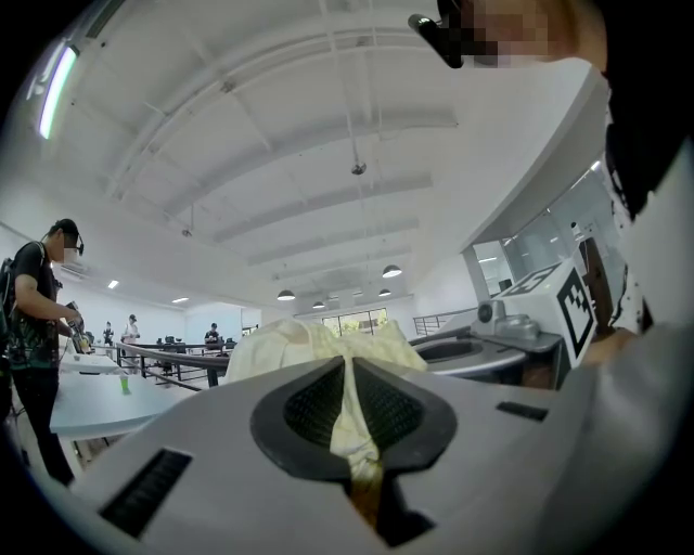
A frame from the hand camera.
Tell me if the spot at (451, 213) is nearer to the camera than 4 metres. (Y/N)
Y
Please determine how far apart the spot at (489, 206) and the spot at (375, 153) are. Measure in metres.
1.99 metres
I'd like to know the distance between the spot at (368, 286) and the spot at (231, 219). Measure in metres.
5.63 metres
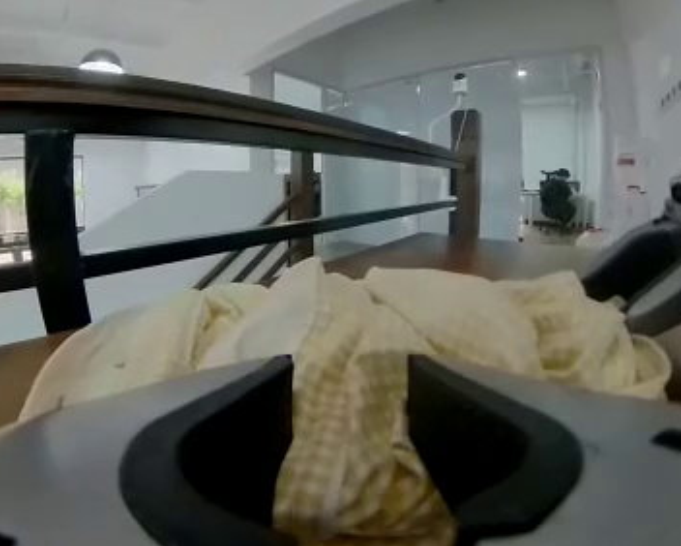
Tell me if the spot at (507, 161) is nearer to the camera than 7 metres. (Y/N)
Y
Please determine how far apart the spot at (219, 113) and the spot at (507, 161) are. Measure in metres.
3.53 metres
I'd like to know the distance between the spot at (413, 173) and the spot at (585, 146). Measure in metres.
2.36 metres
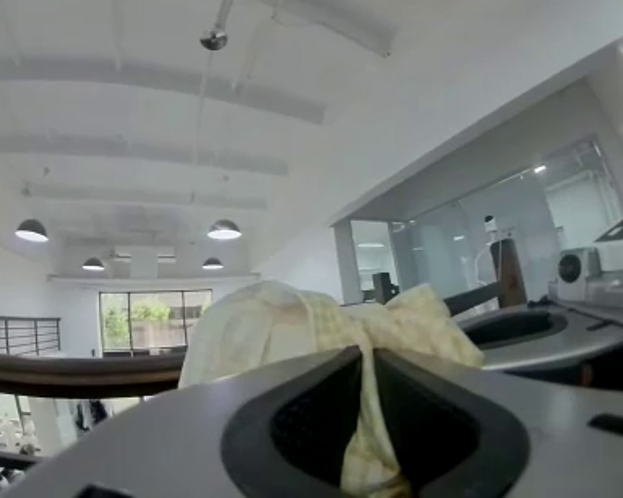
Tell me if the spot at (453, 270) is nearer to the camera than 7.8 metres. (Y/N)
Y
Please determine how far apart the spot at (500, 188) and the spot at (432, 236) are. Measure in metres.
1.52 metres
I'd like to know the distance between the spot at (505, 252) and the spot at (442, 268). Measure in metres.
2.83 metres
